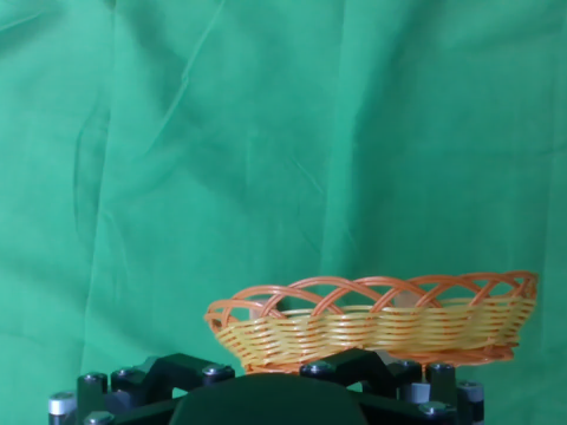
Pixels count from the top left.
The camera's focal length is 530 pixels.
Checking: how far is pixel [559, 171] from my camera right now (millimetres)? About 448 millimetres.
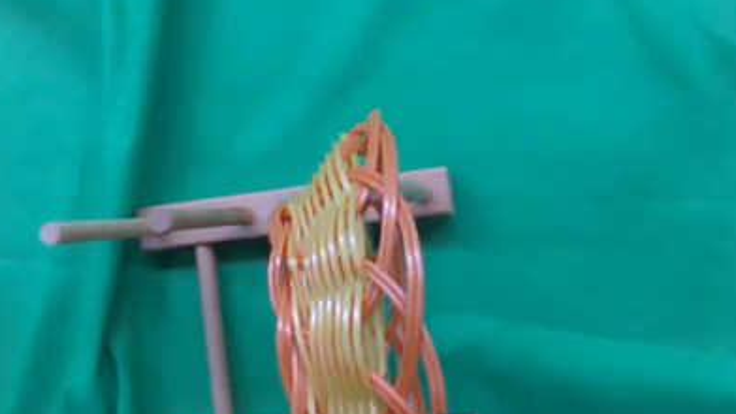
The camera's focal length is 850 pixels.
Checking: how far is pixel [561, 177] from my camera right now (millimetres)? About 404 millimetres.
